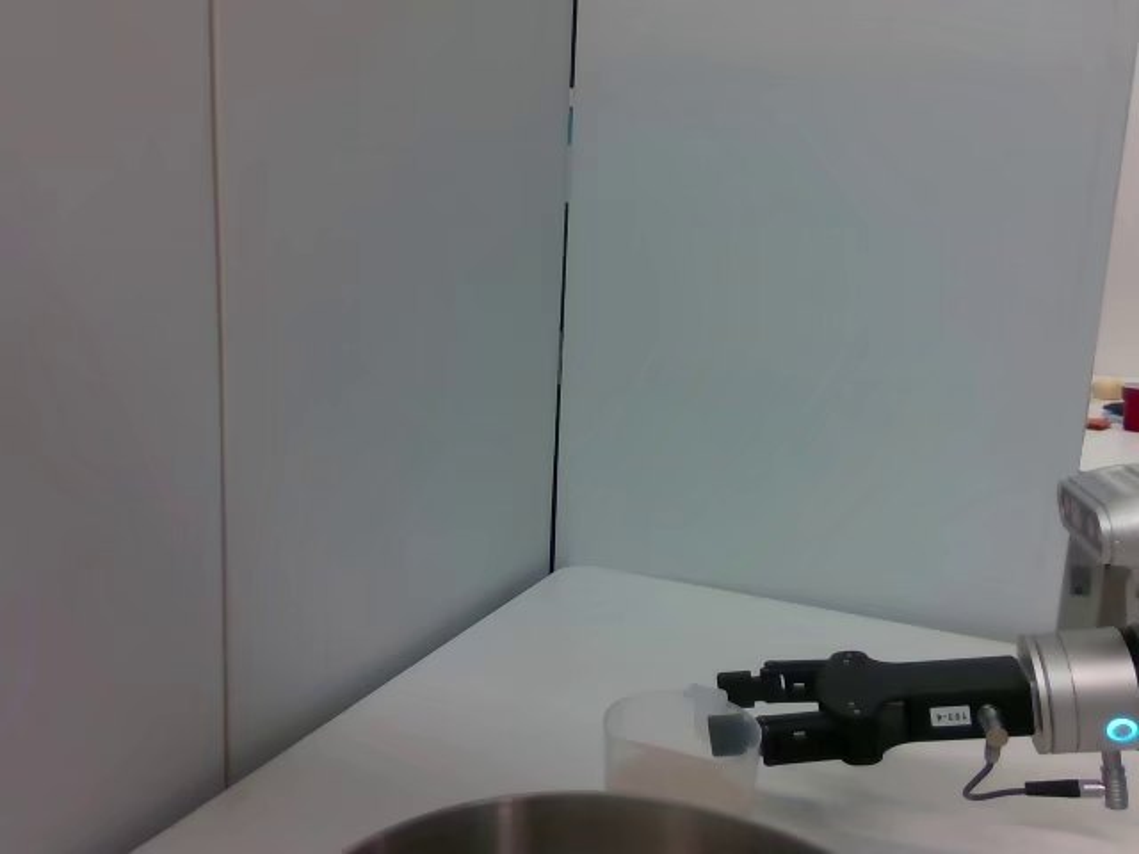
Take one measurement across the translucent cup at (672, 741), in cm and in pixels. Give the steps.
Actual size ≈ 7.1 cm
Opposite edges: (604, 729), (758, 758)
Size in the image = sqrt((758 - 604)^2 + (758 - 729)^2) = 157 px
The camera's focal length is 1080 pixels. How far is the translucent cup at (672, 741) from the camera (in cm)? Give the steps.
Distance from the camera = focal length * actual size / size in the image = 1080 * 7.1 / 157 = 48.8 cm
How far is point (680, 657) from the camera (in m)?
0.758
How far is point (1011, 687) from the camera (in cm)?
50.0
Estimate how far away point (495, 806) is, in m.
0.400
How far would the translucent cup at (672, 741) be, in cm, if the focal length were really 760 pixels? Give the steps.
Distance from the camera = focal length * actual size / size in the image = 760 * 7.1 / 157 = 34.4 cm
